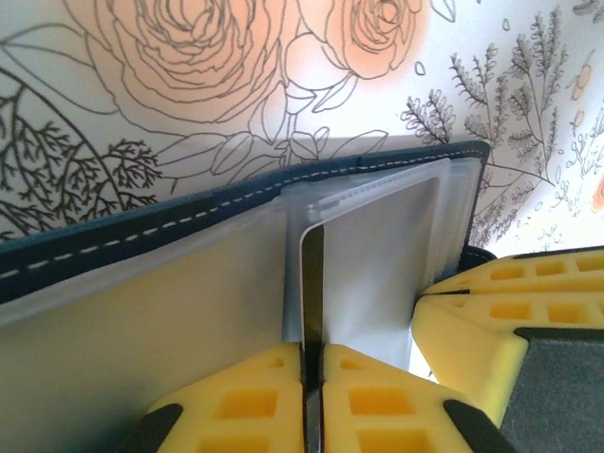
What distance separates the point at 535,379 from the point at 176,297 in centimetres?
8.2

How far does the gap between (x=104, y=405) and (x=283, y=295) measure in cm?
4.3

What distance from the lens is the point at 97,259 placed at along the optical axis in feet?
0.211

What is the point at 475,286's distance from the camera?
113mm

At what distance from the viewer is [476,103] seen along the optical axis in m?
0.115

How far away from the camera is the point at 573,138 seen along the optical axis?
16.7 cm

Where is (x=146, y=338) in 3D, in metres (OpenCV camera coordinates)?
(-0.030, 0.022, 0.072)

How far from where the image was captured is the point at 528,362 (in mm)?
83

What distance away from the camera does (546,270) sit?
0.378 ft

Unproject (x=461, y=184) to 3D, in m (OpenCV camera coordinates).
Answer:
(0.052, -0.014, 0.120)

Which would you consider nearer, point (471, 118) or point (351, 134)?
point (351, 134)

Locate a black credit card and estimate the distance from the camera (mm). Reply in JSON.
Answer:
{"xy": [313, 283], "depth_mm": 86}

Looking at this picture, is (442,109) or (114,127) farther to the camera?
(442,109)

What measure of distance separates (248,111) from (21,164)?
1.54 inches

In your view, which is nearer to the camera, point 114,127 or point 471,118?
point 114,127

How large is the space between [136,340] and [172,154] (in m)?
0.036

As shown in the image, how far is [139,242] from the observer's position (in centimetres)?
6.8

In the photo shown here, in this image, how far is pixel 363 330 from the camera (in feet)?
0.362
